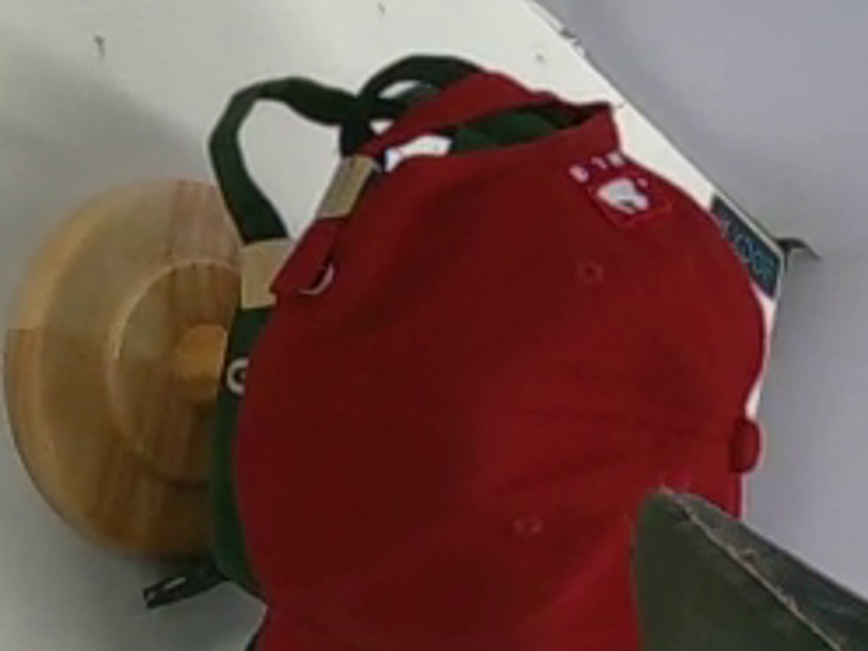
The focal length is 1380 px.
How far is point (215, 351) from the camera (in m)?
0.553
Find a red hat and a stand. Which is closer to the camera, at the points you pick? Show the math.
Red hat: at (488, 393), depth ≈ 37.1 cm
Stand: at (113, 365), depth ≈ 52.9 cm
Compare the depths: 37.1 < 52.9
Closer to the camera: red hat
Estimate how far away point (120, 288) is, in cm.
53.3
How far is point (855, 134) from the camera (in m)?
0.849
